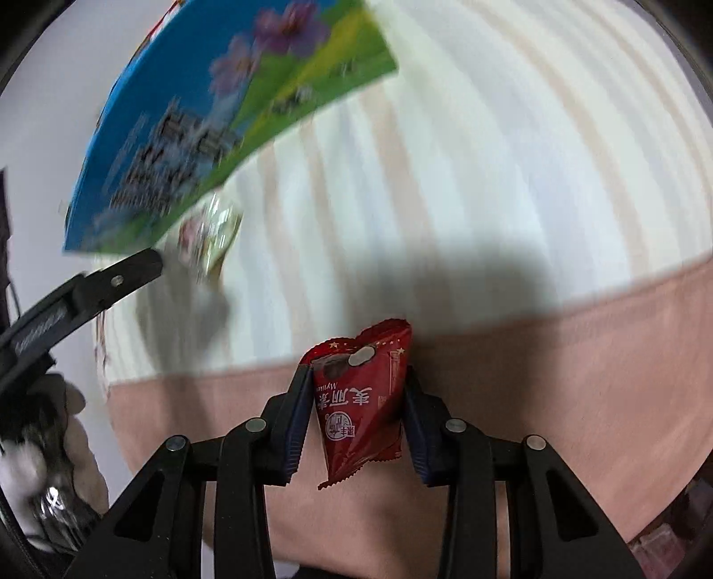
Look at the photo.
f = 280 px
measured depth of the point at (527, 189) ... 9.7 cm.
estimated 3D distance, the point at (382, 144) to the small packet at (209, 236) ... 15.3 cm.
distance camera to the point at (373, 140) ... 13.3 cm.
